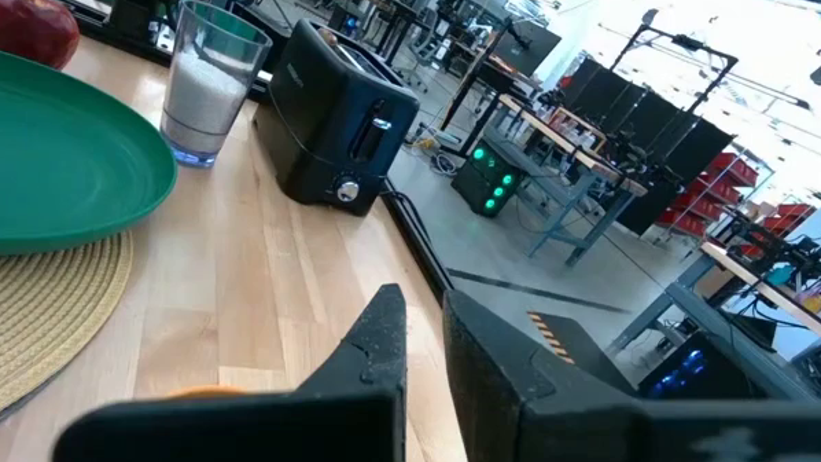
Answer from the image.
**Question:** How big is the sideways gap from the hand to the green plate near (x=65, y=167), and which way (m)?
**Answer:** left 0.261 metres

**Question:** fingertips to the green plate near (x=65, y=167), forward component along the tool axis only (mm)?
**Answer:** 249 millimetres

